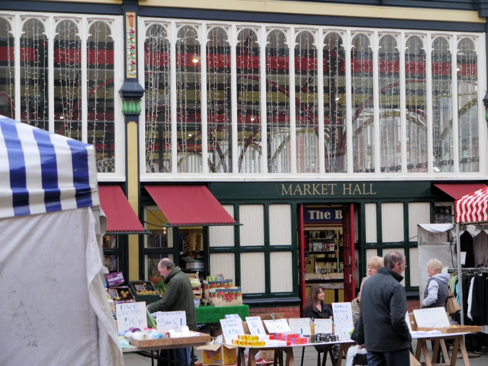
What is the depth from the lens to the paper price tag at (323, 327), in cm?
1020.3
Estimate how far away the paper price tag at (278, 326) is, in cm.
1032.0
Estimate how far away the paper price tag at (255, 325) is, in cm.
1020.3
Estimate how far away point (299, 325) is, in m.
10.234
